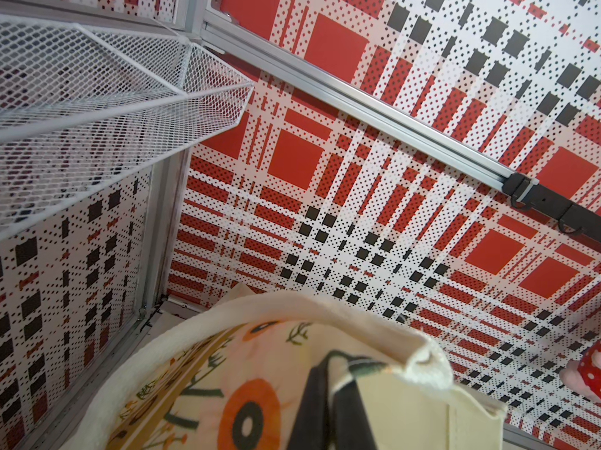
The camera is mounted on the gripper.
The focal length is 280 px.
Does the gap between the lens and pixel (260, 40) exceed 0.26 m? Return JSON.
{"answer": true}
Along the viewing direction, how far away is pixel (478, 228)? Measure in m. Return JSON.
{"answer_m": 0.438}
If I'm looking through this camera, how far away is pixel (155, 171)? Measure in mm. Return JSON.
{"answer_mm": 434}
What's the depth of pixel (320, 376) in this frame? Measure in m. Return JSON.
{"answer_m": 0.088}
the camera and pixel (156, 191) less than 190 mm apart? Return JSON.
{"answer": false}
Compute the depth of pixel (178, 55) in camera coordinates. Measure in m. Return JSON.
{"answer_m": 0.313}
